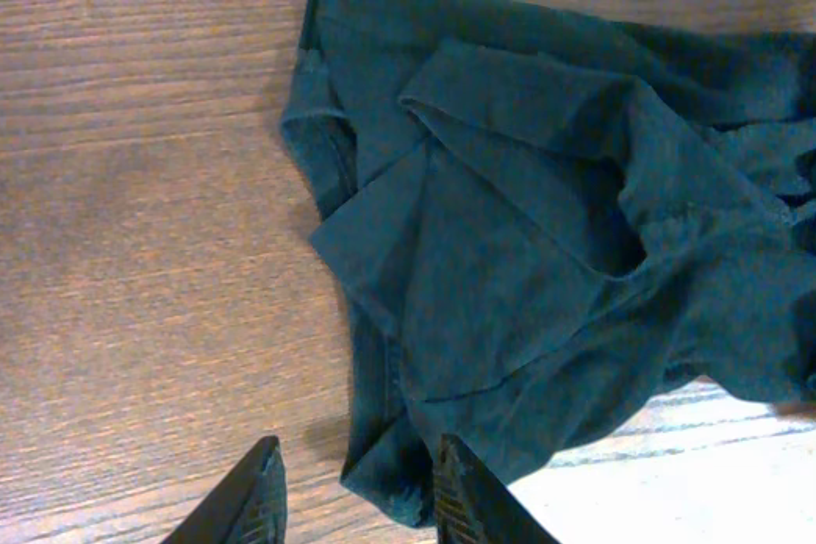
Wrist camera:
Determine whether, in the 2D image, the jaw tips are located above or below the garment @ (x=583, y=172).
Below.
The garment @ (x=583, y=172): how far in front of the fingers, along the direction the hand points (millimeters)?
131mm.
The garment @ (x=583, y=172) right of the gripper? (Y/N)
Y.
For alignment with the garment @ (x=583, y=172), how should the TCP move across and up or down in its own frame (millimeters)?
Right 89mm, then up 23mm.
